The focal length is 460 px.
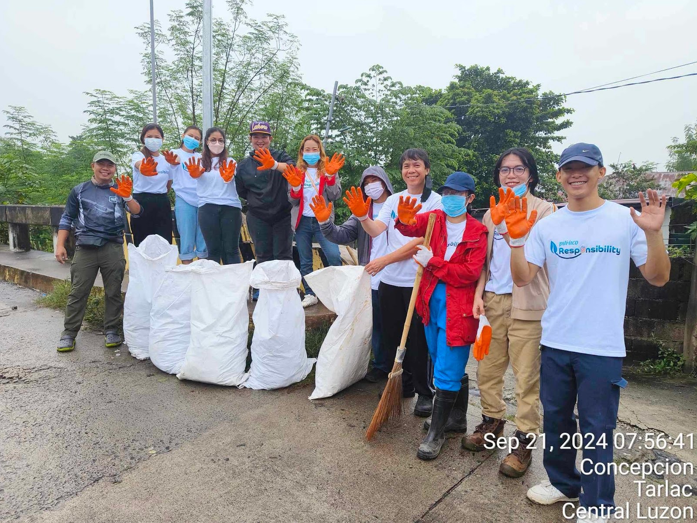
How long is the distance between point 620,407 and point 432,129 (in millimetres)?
11354

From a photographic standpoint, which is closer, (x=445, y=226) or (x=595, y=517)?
(x=595, y=517)

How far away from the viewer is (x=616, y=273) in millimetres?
1948

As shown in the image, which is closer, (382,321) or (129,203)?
(382,321)

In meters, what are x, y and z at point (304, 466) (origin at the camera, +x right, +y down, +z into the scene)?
(-0.24, 1.10, 2.45)

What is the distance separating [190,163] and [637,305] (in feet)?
15.7

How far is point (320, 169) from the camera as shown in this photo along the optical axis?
4144 millimetres

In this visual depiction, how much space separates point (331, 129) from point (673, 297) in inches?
409

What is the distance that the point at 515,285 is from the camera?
8.00 ft

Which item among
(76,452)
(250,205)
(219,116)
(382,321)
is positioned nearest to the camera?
(76,452)

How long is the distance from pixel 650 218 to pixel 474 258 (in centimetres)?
93

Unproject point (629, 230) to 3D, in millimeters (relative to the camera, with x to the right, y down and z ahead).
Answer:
(1185, -130, 1920)

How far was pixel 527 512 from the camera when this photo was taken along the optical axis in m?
2.11

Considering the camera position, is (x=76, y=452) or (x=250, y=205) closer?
(x=76, y=452)

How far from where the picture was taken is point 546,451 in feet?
7.17

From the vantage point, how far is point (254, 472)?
239 cm

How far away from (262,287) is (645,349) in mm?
4097

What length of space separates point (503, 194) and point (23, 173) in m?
13.6

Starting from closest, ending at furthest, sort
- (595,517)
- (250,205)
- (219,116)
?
(595,517)
(250,205)
(219,116)

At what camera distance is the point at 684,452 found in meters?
2.77

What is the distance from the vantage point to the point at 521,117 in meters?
24.2

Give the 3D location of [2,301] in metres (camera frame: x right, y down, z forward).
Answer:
(-4.70, 0.55, 6.19)

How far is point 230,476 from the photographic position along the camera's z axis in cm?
235
